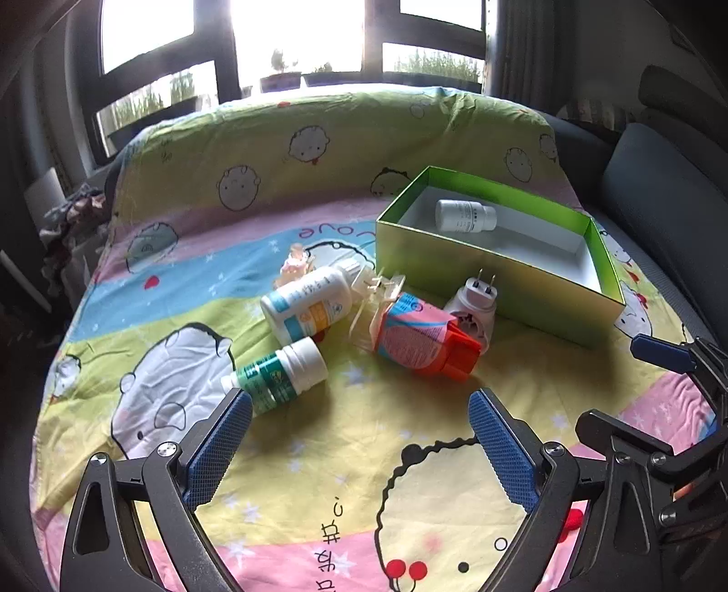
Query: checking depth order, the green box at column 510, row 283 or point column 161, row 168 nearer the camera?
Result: The green box at column 510, row 283
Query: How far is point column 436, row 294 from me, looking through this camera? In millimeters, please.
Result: Roughly 297 mm
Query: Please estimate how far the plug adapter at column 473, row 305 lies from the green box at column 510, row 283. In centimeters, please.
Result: Roughly 5.1 cm
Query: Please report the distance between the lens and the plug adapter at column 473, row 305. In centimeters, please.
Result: Roughly 22.7 cm
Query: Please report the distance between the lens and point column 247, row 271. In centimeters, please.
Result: Roughly 31.7 cm
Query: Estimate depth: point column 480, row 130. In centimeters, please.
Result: Roughly 46.4 cm
